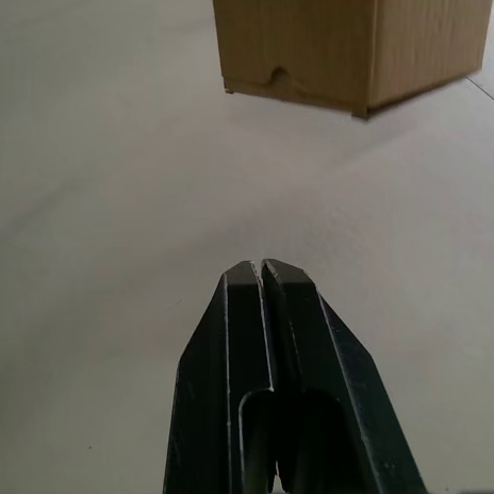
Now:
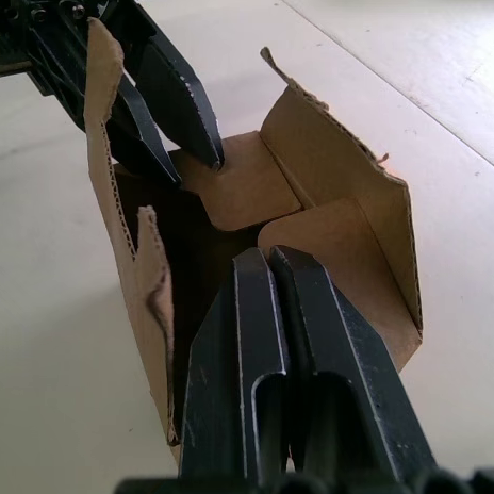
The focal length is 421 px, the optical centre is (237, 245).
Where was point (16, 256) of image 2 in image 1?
[103, 127]
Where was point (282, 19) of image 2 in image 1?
out of view
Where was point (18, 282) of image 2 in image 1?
[113, 145]
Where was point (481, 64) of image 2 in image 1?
out of view
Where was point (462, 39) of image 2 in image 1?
out of view
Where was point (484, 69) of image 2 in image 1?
out of view
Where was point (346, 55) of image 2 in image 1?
out of view
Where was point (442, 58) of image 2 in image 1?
out of view
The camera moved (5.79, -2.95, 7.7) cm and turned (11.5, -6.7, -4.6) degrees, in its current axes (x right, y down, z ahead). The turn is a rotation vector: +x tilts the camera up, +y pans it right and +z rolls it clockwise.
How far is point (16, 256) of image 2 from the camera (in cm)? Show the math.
Match in image 1: (103, 127)
Lens distortion: small
Corrected for the turn = (103, 127) rotated by (-11.5, 6.7, 4.6) degrees = (165, 209)
Parallax in x = 165 - 16 = 149 px
Pixels from centre = 165 - 237 = -72 px
Depth = (focal length × move right - pixels from centre × move ahead) / parallax = (421 × 5.79 - (-72) × 7.7) / 149 = (2437.59 - (-554.4)) / 149 = 2991.99 / 149 = 20.1 cm
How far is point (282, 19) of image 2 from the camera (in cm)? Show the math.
Match in image 1: out of view, so can't triangulate
Depth by eye ≈ 34.6 cm
